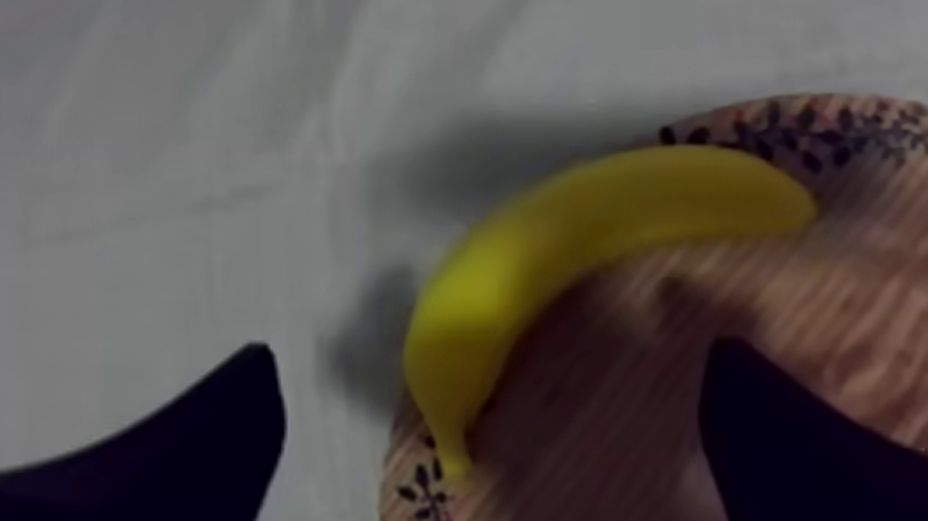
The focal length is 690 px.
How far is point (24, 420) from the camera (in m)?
0.323
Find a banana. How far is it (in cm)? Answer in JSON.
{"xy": [649, 198], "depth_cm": 20.2}
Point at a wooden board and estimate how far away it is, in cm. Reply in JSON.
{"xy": [918, 306], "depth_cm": 20.1}
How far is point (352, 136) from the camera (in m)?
0.273
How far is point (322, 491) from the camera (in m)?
0.258
